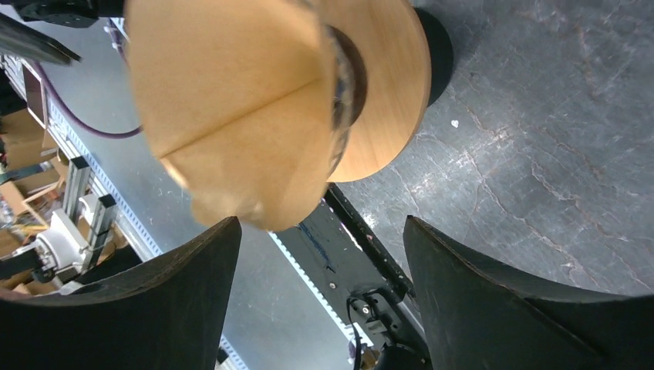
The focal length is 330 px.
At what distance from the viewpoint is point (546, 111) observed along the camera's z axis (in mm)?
255

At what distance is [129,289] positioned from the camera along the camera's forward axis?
0.073 metres

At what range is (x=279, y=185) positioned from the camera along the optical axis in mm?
135

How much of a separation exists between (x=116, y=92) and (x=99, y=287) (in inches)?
24.31

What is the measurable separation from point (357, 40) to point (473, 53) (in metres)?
0.148

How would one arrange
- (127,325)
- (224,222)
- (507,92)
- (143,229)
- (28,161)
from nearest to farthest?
(127,325)
(224,222)
(507,92)
(143,229)
(28,161)

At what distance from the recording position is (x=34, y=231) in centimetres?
266.2

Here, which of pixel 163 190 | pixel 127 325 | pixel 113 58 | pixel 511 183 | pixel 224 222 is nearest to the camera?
pixel 127 325

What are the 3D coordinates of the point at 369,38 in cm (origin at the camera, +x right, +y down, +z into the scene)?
(2.2, -7.2, 16.2)

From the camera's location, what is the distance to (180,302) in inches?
3.48

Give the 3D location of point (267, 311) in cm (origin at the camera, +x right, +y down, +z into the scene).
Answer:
(-10.1, 21.7, 57.5)

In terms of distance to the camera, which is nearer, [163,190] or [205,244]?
[205,244]

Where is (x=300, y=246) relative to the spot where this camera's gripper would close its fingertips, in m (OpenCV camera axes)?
(-0.033, 0.066, 0.312)

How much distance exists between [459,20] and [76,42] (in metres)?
0.645

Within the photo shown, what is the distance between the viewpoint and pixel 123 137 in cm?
58.9

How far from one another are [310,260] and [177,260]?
0.375m

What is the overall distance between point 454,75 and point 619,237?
183mm

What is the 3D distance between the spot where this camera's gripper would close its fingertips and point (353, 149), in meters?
0.058

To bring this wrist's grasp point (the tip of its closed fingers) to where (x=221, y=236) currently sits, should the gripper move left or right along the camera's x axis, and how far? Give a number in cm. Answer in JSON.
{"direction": "left", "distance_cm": 3.6}

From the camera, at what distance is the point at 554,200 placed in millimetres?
275

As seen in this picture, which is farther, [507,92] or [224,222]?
[507,92]

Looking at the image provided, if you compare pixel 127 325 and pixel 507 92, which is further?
pixel 507 92

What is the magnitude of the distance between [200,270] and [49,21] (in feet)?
1.391

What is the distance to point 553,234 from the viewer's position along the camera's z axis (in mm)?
285

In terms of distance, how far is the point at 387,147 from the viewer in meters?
0.178

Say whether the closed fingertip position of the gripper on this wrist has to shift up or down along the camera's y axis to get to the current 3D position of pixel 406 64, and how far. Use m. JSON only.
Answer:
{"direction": "up", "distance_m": 0.075}

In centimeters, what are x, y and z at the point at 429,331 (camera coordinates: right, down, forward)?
(3.7, 5.1, 11.6)
